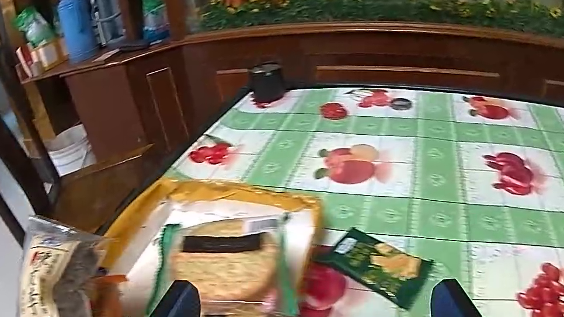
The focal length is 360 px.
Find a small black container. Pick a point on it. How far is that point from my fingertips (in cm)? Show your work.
Where the fingertips would meet: at (313, 281), depth ≈ 13.1 cm
Small black container: at (267, 82), depth ≈ 59.1 cm
Ahead = object depth - fingertip depth = 59.1 - 13.1 = 46.0 cm
Right of the fingertips ≈ -7.8 cm
Down from the fingertips ≈ -21.3 cm
Distance = √(ahead² + right² + down²) = √(46.0² + (-7.8)² + (-21.3)²) = 51.3 cm
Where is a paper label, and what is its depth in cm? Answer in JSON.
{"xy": [52, 277], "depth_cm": 16.3}
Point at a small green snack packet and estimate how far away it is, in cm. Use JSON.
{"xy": [381, 265], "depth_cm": 29.4}
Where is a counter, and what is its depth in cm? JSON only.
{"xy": [449, 201], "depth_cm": 36.4}
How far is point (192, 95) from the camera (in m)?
1.440
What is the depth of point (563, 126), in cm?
47.4
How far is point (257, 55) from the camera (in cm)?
127.4
